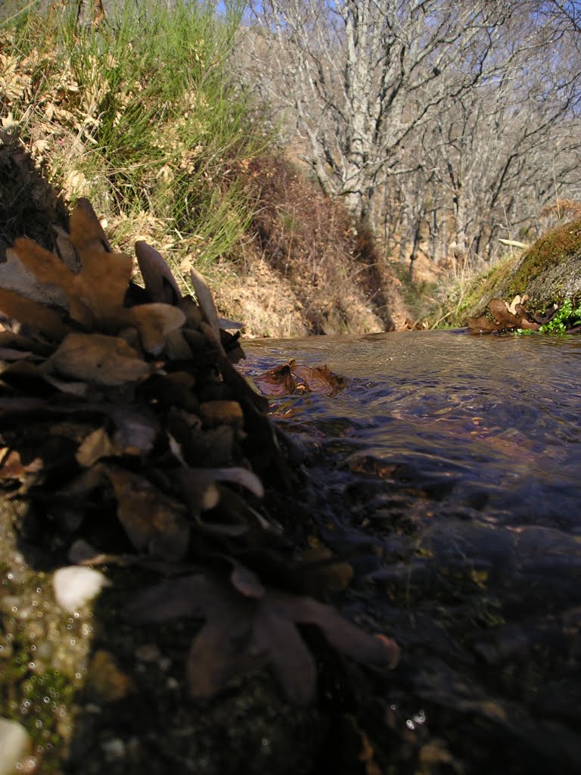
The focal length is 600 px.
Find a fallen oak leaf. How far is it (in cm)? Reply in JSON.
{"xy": [255, 635], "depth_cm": 18.8}
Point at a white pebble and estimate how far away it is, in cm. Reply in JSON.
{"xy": [76, 586], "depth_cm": 20.9}
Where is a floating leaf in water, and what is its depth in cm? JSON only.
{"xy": [299, 380], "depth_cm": 56.9}
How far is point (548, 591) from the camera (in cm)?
23.7
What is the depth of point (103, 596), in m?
0.208
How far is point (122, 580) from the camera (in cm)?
21.4
